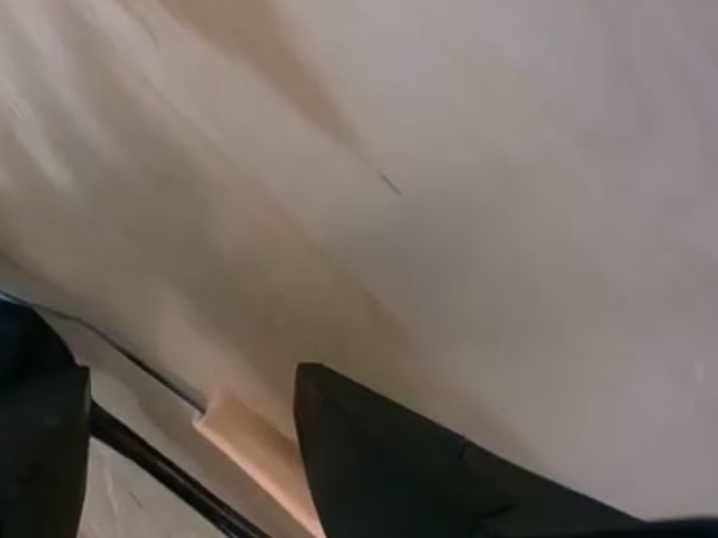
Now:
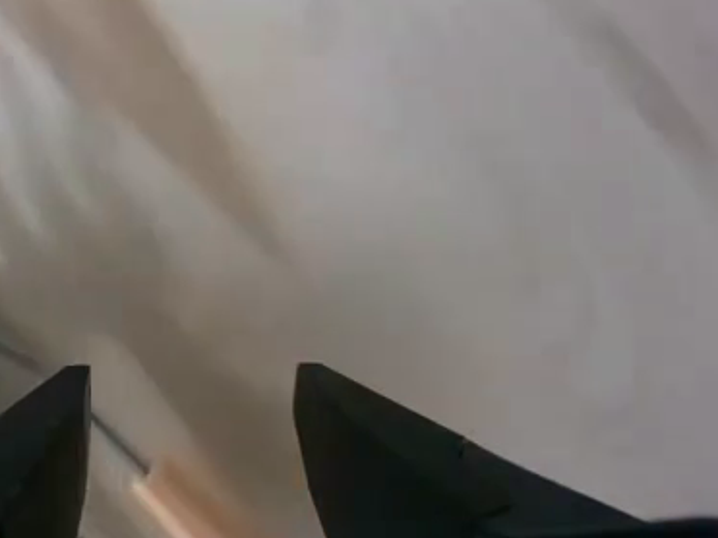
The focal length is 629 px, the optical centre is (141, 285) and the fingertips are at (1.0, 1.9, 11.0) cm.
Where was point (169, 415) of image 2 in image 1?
[224, 344]
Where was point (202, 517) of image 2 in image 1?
[269, 443]
